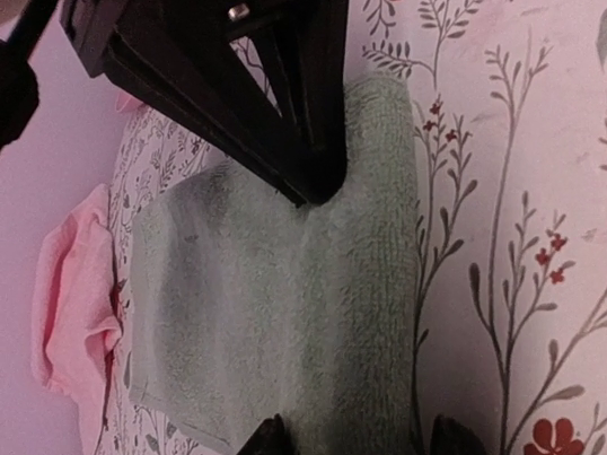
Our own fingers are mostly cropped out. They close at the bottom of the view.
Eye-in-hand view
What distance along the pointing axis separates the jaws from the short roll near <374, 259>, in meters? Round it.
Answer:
0.03 m.
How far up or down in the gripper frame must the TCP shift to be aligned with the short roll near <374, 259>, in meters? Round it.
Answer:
Up 0.04 m.
